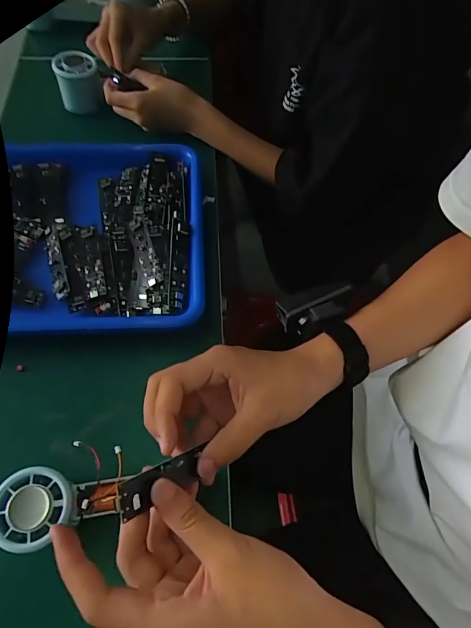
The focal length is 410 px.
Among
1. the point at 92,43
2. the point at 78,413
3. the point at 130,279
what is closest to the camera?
the point at 78,413

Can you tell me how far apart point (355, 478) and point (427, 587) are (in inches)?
4.92

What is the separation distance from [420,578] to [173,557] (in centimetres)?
29.5

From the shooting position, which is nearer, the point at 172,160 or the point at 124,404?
the point at 124,404

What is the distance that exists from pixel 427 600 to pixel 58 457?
391mm

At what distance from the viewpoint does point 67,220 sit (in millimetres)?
467

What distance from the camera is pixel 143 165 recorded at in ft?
1.65

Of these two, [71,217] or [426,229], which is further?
[426,229]

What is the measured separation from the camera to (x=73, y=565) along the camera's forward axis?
22.7cm

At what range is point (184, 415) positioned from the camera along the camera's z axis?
1.068 ft

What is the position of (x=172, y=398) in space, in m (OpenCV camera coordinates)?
(-0.044, 0.059, 0.281)

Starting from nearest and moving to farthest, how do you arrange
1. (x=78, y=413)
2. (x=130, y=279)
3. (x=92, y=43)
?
(x=78, y=413), (x=130, y=279), (x=92, y=43)

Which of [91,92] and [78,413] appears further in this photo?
[91,92]

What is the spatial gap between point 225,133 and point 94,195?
0.627ft

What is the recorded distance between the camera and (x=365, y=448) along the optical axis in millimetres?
490

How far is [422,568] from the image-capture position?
1.362 feet

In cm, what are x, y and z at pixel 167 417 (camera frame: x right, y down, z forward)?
(-4.6, 7.1, 27.5)

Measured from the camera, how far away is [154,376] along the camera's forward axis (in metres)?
0.31

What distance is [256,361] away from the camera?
31.3 centimetres

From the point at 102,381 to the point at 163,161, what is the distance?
27.4 centimetres

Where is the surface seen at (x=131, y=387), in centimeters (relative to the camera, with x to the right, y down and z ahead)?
(-10.3, 7.3, 39.9)

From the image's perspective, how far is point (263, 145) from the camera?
1.804ft

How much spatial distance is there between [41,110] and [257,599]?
630 millimetres
